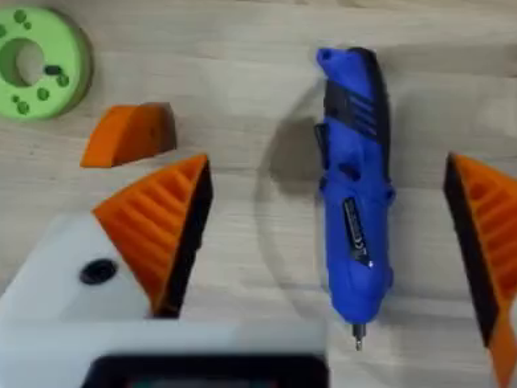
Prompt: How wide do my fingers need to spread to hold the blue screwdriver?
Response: 2.0 inches

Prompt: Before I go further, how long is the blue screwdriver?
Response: 8.4 inches

